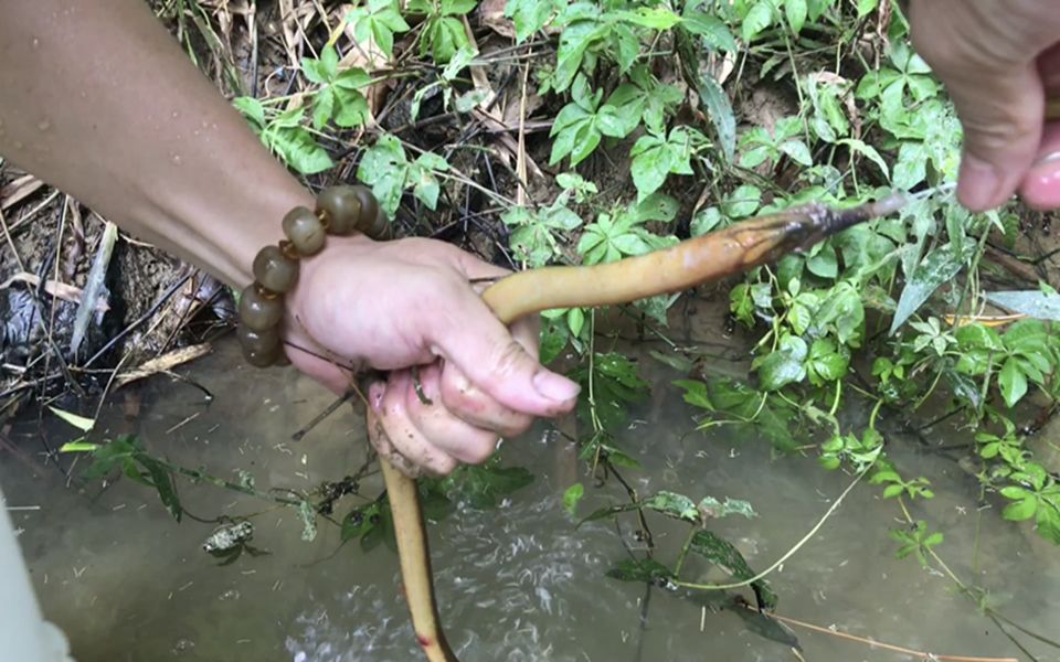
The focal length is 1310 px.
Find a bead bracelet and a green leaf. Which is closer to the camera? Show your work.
Bead bracelet: pixel (287, 258), depth ~ 49.7 cm
Green leaf: pixel (930, 279), depth ~ 62.2 cm
Comparison: 49.7 < 62.2
Closer to the camera: bead bracelet
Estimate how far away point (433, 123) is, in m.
0.773
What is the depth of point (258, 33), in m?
0.807
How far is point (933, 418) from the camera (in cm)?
68.3
